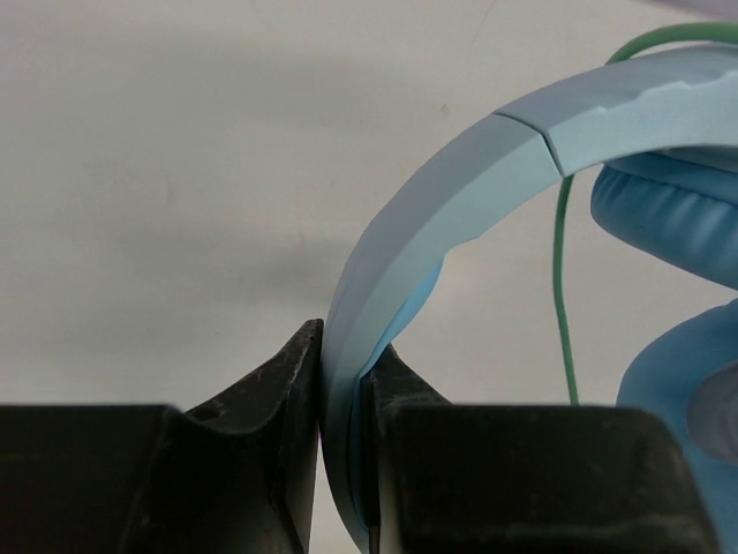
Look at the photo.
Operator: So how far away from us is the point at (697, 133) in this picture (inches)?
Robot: 3 in.
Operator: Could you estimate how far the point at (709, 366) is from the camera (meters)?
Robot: 0.14 m.
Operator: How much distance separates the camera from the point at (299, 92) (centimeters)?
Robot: 41 cm.
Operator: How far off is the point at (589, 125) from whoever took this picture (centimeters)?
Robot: 9 cm.
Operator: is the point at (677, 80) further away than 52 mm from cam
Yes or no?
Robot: Yes.
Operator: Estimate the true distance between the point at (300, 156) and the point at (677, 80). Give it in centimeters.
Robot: 35 cm.
